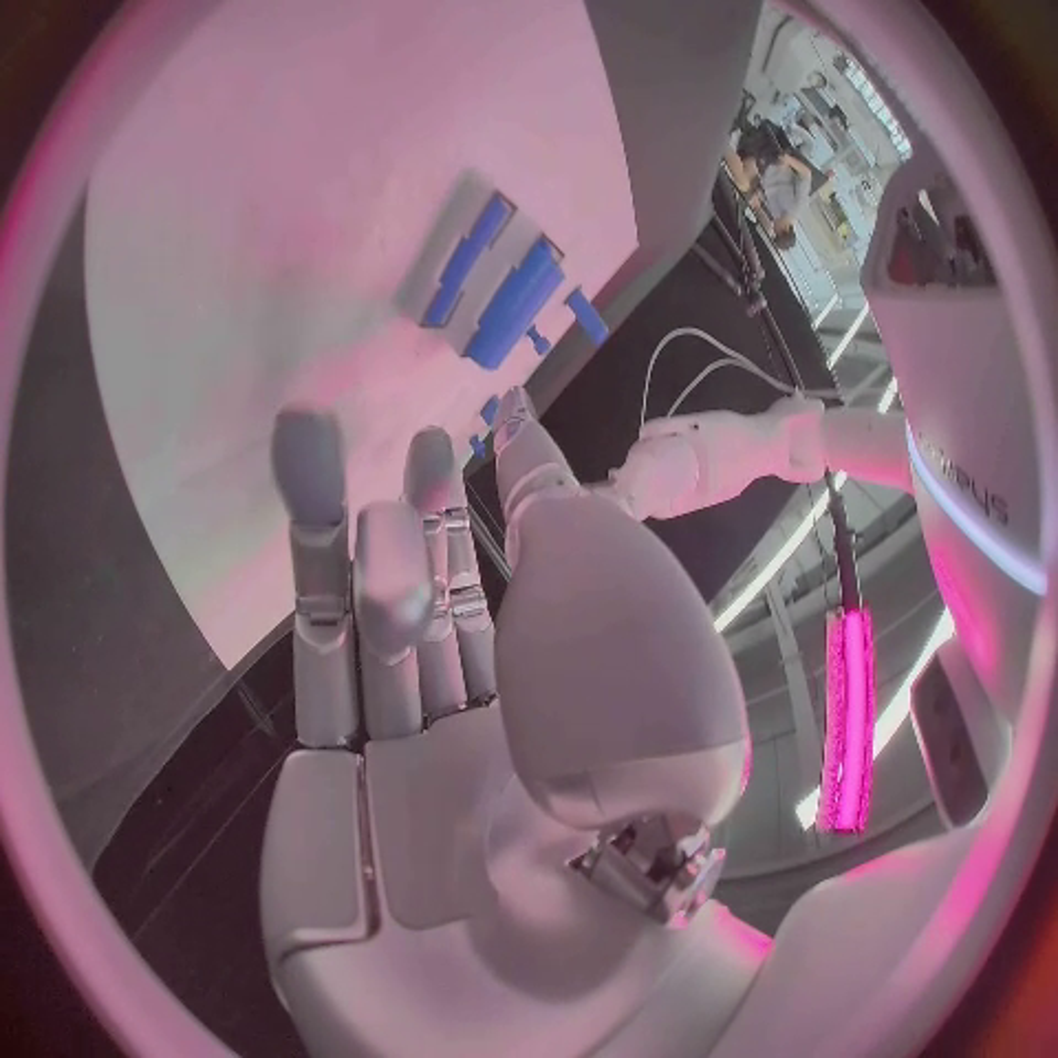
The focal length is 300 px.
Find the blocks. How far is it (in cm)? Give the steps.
Position in the image: (512, 298)
Edge pixels: (476, 363), (555, 249)
Size in the image = √((555 − 476)² + (363 − 249)²) = 139 px
Real size ≈ 6.3 cm
Depth = focal length × real size / size in the image = 300 × 6.3 / 139 = 13.6 cm
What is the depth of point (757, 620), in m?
2.34
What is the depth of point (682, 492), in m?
0.37
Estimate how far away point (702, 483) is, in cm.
37.6
